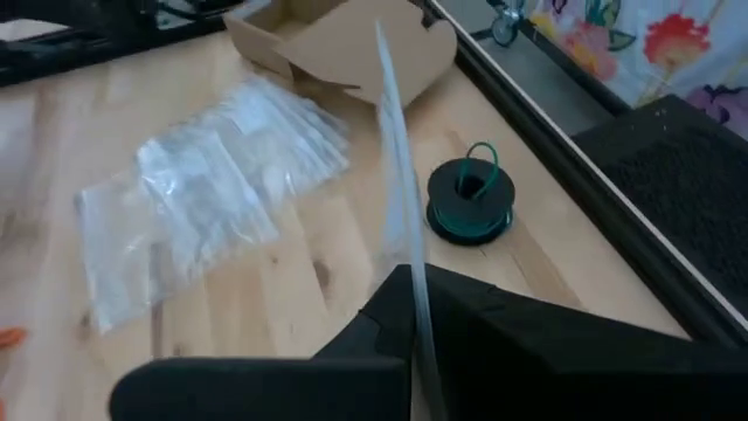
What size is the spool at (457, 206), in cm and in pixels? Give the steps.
Physical span: about 7.4 cm
Edges: (429, 223), (509, 177)
Span in pixels = sqrt((509 - 429)^2 + (223 - 177)^2) = 92 px
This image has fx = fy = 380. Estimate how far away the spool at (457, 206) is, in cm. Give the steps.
Depth = focal length * physical span / span in pixels = 380 * 7.4 / 92 = 30.6 cm
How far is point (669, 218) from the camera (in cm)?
47.6
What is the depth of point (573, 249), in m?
0.302
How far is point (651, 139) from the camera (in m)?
0.553
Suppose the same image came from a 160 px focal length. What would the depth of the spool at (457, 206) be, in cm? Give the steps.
Depth = focal length * physical span / span in pixels = 160 * 7.4 / 92 = 12.9 cm
